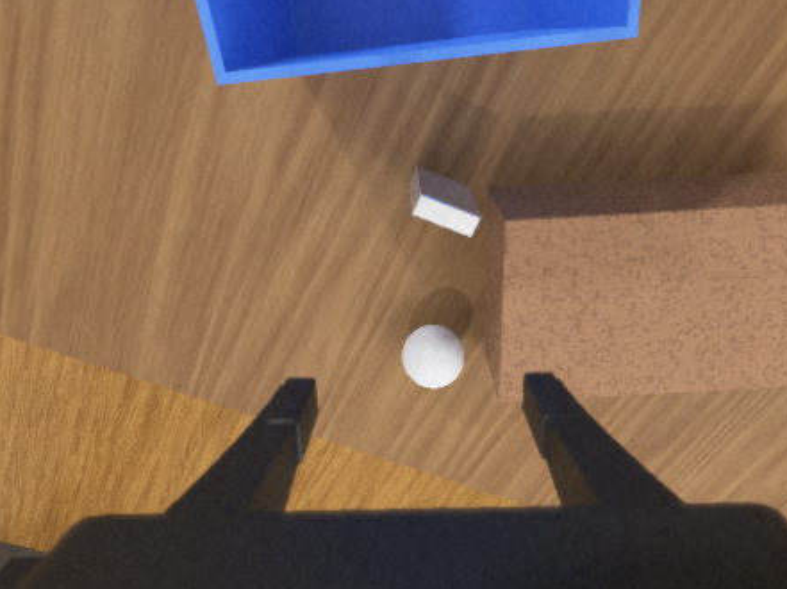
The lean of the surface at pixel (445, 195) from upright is 1°.
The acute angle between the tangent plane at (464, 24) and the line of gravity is 90°.
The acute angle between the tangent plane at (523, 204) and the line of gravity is 0°.
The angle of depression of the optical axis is 60°.
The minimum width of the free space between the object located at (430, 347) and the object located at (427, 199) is 0.077 metres.
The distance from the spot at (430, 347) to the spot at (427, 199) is 0.103 metres.
